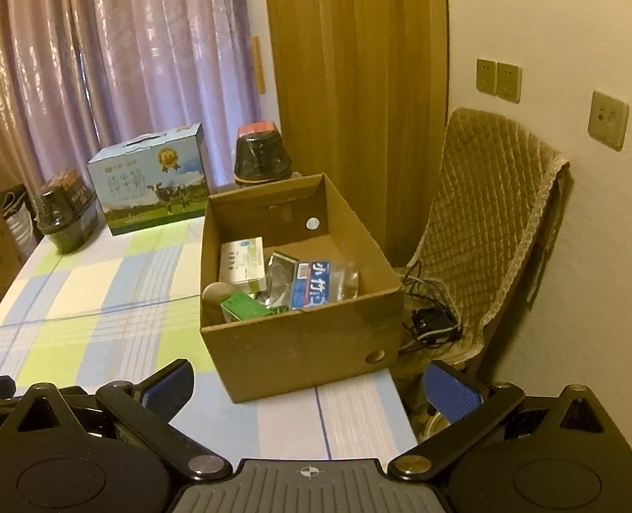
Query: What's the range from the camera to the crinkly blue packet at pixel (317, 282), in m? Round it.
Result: 0.47
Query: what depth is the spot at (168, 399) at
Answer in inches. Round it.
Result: 4
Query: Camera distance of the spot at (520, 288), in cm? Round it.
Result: 77
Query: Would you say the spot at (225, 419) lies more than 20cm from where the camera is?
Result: yes
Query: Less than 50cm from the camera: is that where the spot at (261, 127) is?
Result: no
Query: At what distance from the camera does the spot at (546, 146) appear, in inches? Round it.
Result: 22
